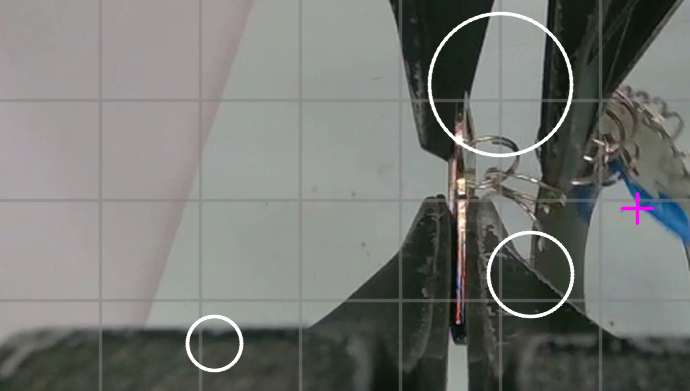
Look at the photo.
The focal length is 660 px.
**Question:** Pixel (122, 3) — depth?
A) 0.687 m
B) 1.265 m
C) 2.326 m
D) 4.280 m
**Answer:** A) 0.687 m

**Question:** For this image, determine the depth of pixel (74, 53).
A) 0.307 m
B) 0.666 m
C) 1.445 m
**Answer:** B) 0.666 m

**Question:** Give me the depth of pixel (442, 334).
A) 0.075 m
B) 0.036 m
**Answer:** A) 0.075 m

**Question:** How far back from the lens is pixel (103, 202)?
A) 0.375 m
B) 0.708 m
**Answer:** B) 0.708 m

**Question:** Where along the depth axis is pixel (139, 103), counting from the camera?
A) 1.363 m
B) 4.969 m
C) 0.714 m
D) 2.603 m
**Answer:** C) 0.714 m

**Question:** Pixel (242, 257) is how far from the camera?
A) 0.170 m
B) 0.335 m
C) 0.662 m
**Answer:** C) 0.662 m

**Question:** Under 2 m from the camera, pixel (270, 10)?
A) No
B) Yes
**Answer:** B) Yes

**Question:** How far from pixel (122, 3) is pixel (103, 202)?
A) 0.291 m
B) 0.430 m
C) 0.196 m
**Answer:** C) 0.196 m

